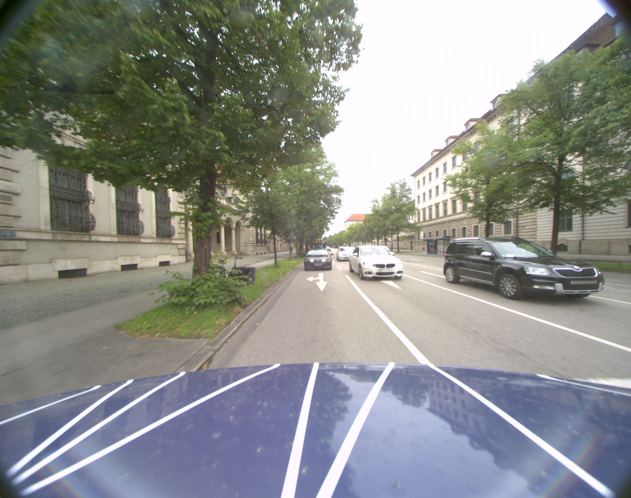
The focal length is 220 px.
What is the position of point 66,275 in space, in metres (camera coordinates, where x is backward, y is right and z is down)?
(-10.27, -11.36, 1.20)

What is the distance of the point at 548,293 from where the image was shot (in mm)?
5402

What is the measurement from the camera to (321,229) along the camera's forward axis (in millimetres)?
45618

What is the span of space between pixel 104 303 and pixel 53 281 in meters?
6.02

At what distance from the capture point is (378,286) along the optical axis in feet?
28.7

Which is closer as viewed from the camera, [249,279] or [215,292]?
[215,292]

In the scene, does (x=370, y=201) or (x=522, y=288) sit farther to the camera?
(x=370, y=201)

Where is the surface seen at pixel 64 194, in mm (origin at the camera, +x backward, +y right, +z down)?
(-10327, -11500, -2501)

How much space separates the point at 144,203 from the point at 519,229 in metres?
39.6

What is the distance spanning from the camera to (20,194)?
28.9ft

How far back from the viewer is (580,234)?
21504 mm

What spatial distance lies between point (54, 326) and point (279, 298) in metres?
5.01

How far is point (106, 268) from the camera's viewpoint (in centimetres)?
1209

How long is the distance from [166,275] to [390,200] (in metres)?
47.8

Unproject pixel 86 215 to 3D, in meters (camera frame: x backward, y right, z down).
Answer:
(-11.10, -11.29, -1.66)

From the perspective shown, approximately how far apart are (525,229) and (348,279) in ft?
98.0

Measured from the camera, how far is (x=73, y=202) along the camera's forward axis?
1065 cm

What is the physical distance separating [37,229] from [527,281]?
17250 millimetres

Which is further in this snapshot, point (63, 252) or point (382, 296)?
point (63, 252)

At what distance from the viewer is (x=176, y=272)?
13.7 meters

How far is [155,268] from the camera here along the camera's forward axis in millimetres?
15457

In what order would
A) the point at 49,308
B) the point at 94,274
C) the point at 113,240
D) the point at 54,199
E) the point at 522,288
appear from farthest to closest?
the point at 113,240 → the point at 94,274 → the point at 54,199 → the point at 49,308 → the point at 522,288

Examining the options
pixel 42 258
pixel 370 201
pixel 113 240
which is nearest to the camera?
pixel 42 258
